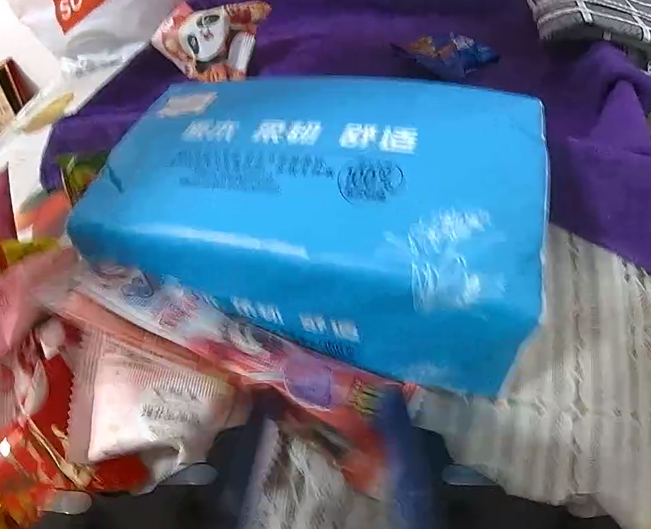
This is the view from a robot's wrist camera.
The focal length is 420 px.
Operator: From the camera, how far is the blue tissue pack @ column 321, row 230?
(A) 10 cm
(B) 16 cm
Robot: A
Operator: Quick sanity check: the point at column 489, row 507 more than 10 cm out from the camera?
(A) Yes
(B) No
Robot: B
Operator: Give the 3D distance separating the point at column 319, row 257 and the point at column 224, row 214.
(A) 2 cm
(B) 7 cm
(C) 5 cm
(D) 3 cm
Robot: D
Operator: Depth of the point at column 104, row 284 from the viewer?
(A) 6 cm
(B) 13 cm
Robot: B
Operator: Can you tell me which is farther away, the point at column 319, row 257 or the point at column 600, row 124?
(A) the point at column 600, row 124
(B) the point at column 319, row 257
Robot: A
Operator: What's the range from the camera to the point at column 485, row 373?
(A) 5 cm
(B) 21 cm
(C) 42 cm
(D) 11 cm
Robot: D
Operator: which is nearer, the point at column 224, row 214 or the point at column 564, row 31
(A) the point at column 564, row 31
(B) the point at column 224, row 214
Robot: B
